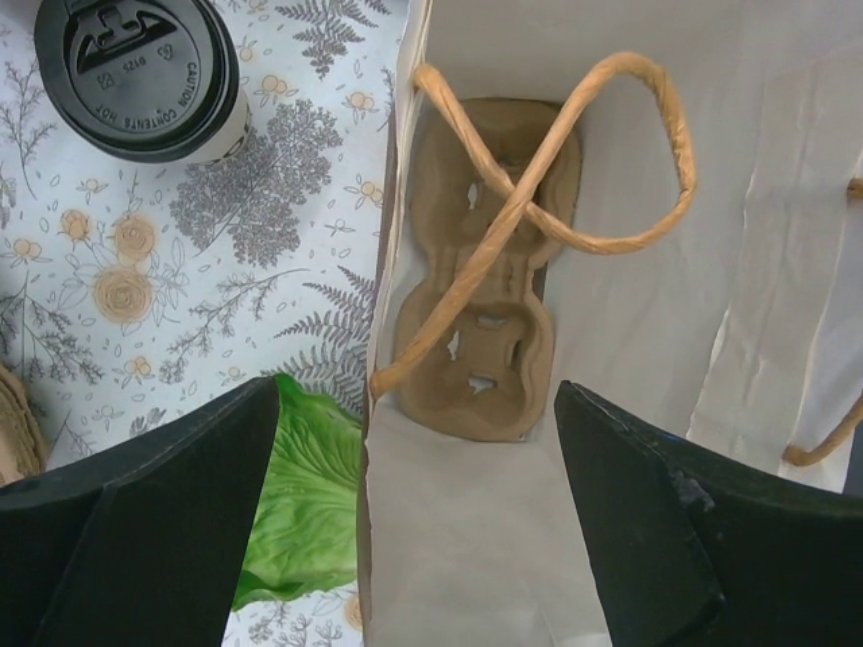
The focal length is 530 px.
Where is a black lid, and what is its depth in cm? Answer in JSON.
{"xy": [139, 73], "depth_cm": 24.4}
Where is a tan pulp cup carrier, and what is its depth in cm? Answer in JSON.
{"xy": [475, 329], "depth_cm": 38.8}
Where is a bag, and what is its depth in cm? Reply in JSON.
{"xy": [654, 316], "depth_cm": 22.9}
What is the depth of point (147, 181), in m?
0.359
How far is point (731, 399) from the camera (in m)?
0.175
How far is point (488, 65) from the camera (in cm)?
28.0
